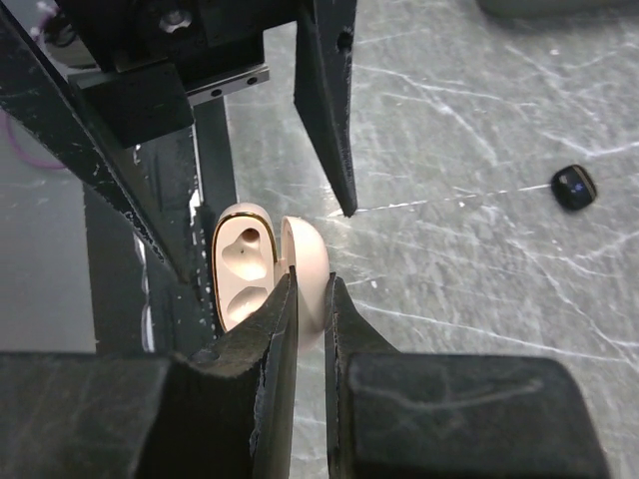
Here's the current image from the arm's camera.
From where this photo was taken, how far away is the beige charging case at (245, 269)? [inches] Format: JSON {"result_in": 5.8}
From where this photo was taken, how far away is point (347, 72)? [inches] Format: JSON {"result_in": 6.7}
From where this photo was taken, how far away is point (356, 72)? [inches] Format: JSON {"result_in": 18.8}
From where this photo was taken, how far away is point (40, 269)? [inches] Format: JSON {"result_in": 15.5}
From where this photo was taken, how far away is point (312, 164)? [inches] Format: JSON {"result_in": 17.7}
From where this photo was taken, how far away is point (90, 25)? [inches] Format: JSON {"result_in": 5.6}
